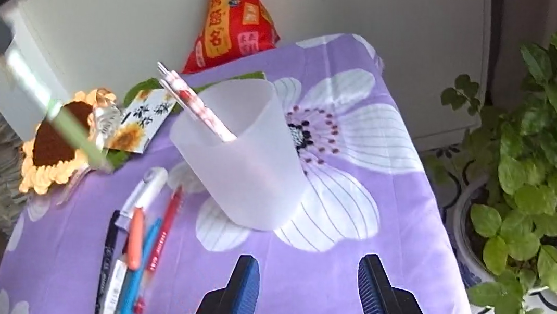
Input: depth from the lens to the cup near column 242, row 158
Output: 188 mm
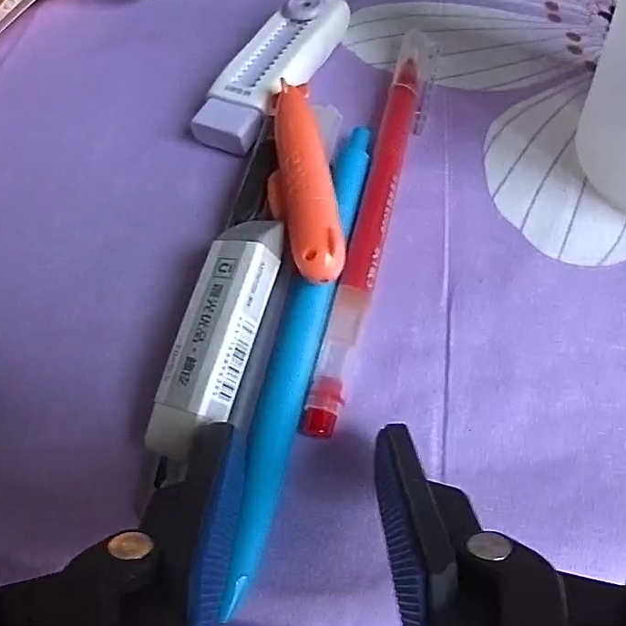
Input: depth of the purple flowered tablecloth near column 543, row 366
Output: 137 mm
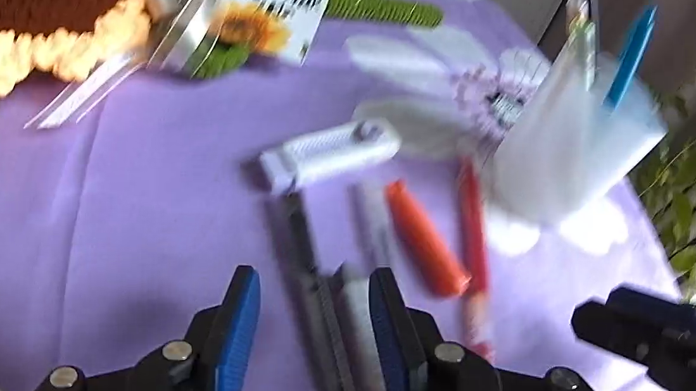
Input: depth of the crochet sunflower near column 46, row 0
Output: 177 mm
